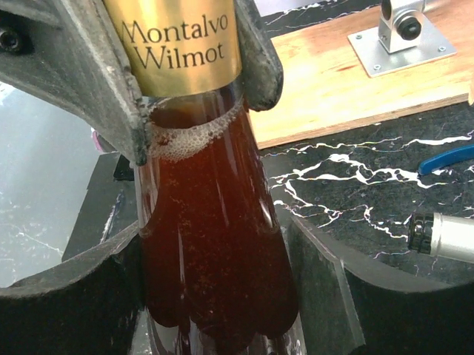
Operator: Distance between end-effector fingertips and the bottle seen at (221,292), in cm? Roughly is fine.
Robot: 5 cm.
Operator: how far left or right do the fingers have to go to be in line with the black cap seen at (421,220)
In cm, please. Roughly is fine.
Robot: 13 cm to the right.
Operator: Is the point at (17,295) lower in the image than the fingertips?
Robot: Yes.
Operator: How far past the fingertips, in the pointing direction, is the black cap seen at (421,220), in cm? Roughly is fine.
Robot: 3 cm.
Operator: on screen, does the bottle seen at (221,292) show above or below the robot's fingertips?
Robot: Below.
